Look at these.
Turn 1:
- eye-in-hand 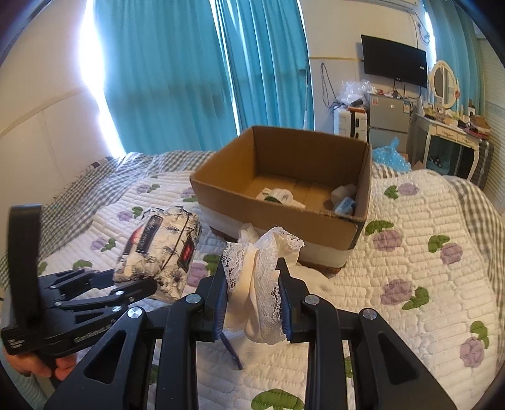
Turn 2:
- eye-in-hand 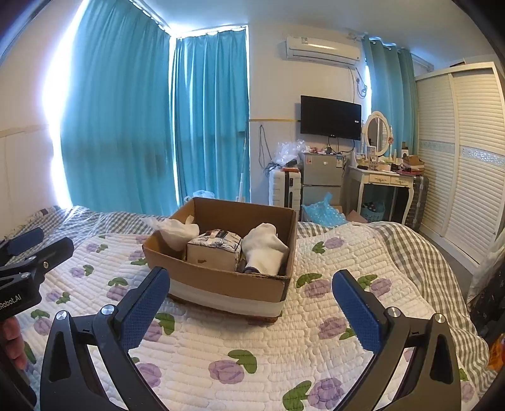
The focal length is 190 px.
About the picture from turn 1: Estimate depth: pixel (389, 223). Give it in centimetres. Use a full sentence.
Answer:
By my estimate, pixel (389, 223) is 25.7 cm from the camera.
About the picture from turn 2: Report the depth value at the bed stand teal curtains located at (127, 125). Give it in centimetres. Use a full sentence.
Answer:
Relative to the camera, the bed stand teal curtains located at (127, 125) sit at a depth of 125.2 cm.
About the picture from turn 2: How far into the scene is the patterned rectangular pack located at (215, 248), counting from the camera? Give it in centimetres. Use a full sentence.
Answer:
The range from the camera to the patterned rectangular pack located at (215, 248) is 29.2 cm.
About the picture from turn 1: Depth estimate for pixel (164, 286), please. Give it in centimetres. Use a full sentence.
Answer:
The camera sees pixel (164, 286) at a depth of 17.1 cm.
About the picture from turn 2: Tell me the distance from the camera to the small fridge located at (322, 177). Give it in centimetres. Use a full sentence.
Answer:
The distance from the camera to the small fridge located at (322, 177) is 174.5 cm.
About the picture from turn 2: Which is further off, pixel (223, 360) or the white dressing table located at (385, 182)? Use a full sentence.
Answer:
Comparing the white dressing table located at (385, 182) and pixel (223, 360), the more distant object is the white dressing table located at (385, 182).
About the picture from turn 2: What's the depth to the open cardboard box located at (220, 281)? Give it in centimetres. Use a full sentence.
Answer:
Seen from the camera, the open cardboard box located at (220, 281) lies at a depth of 23.6 cm.
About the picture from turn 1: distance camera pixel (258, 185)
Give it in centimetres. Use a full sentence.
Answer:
Relative to the camera, pixel (258, 185) sits at a depth of 38.6 cm.
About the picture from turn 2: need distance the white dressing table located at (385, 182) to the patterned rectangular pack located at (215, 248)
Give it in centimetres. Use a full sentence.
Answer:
From the white dressing table located at (385, 182) to the patterned rectangular pack located at (215, 248) it is 197.1 cm.
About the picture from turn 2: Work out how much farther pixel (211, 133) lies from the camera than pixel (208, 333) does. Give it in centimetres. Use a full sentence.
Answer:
How much farther pixel (211, 133) is than pixel (208, 333) from the camera: 184.7 cm.
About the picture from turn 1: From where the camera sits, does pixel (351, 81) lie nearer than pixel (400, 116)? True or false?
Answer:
false
